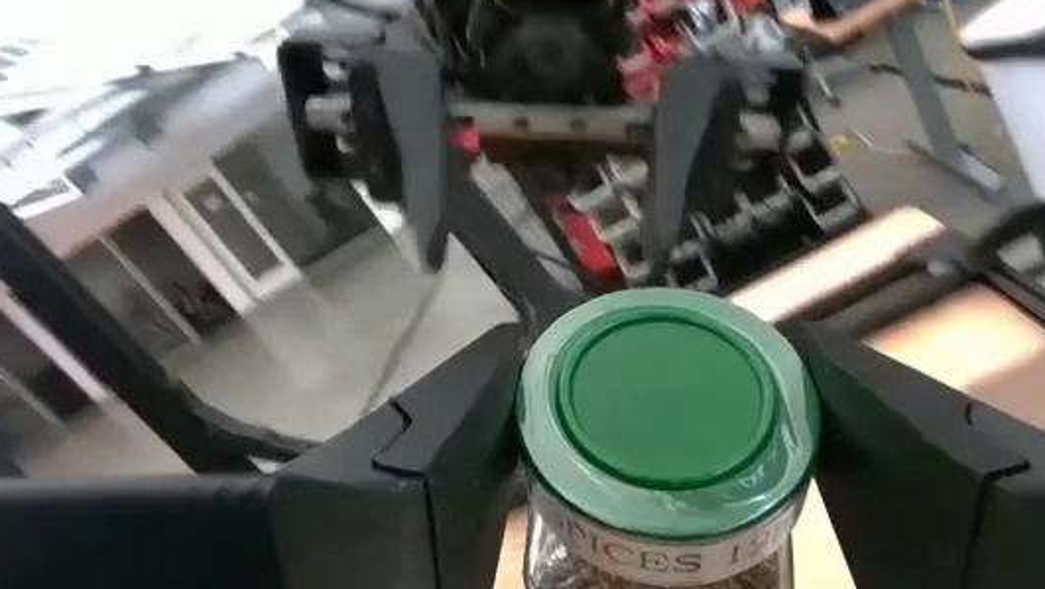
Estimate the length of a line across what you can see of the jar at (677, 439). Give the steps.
Physical size ≈ 4.0 cm
Opposite edges: (522, 439), (815, 439)
Size in the image = 815 - 522 = 293 px
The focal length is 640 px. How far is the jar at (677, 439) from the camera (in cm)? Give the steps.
Distance from the camera = focal length * physical size / size in the image = 640 * 4.0 / 293 = 8.7 cm
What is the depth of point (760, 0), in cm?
204.8
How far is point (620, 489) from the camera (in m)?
0.081
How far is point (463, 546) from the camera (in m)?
0.073
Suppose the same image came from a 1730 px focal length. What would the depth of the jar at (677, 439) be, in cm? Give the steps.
Distance from the camera = focal length * physical size / size in the image = 1730 * 4.0 / 293 = 23.6 cm
